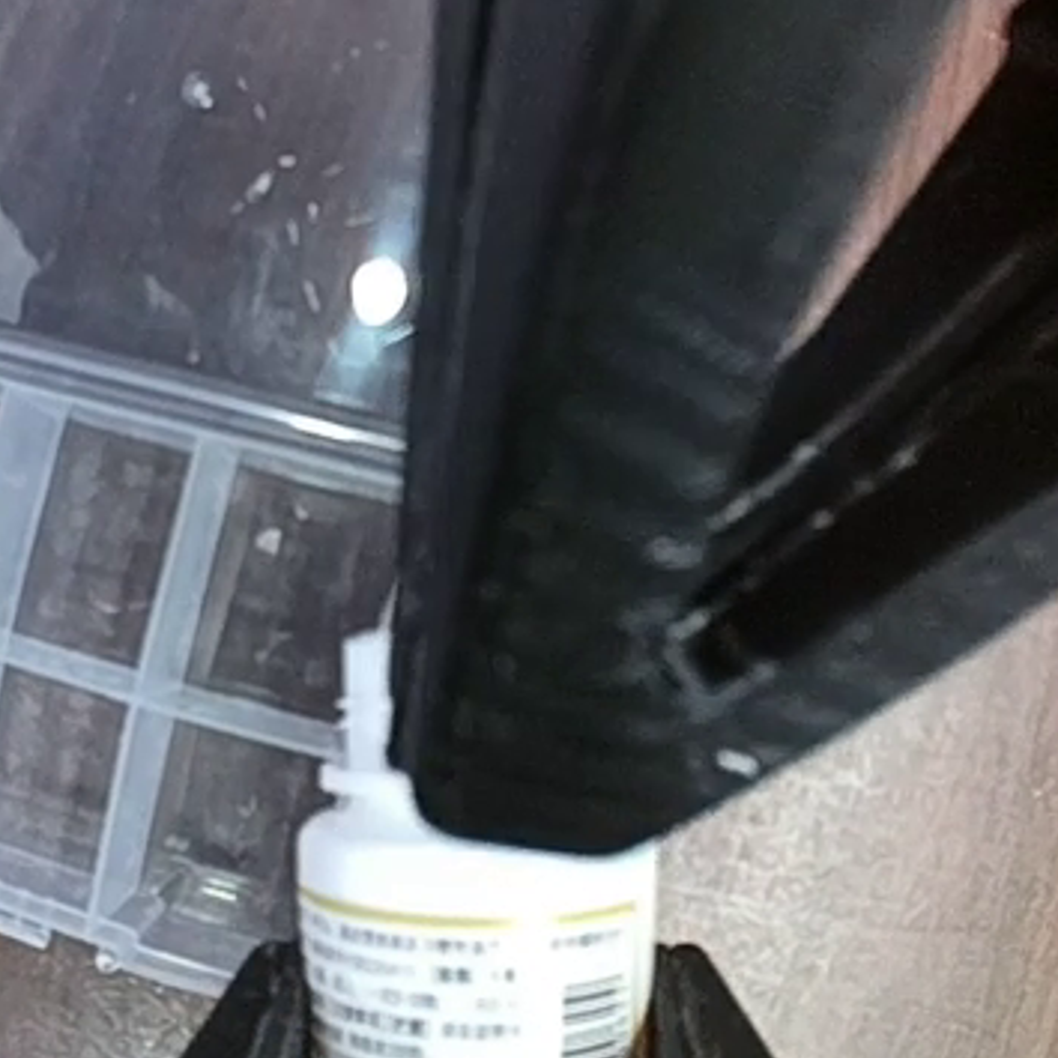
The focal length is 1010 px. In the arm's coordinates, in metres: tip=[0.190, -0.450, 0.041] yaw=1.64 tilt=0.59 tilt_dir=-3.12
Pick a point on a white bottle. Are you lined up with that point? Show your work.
White bottle: pixel (476, 969)
Spot straight below the gripper: (476, 997)
Offset right in the image ≈ 0.000 m
Offset up in the image ≈ 0.011 m
Image right, in the arm's axes = (cos(yaw), sin(yaw)) = (cos(1.64), sin(1.64)) = (-0.069, 0.998)
Image up, in the arm's axes = (-sin(yaw), cos(yaw)) = (-0.998, -0.069)
Move = offset right * image right + offset up * image up = 0.000 * (-0.069, 0.998) + 0.011 * (-0.998, -0.069) = (-0.011, -0.001) m
Goal = tip + move = (0.190, -0.450) + (-0.011, -0.001) = (0.179, -0.451) m
Length of the move = sqrt((-0.011)^2 + (-0.001)^2) = 0.011 m
Lined up (within 0.02 m)? 0.011 < 0.02, so yes
